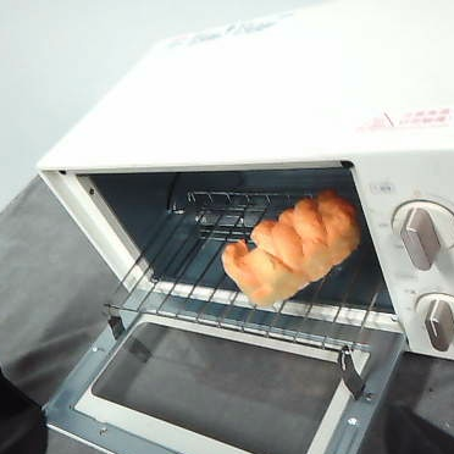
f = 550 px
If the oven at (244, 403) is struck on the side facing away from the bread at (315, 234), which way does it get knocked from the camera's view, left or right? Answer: right
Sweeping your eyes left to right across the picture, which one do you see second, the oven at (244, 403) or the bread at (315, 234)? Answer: the bread
